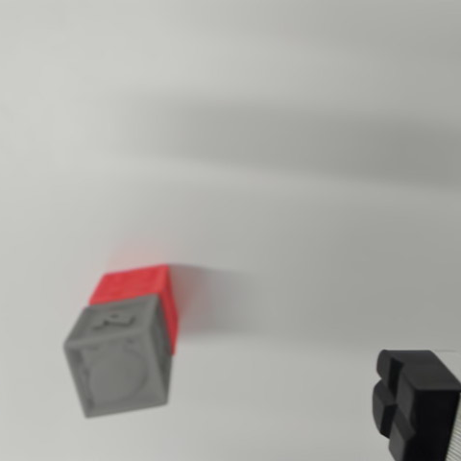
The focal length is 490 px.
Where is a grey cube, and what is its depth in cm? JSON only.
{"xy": [118, 346], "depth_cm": 29.6}
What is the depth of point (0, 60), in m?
0.352
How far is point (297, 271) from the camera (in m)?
0.390
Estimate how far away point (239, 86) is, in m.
0.352
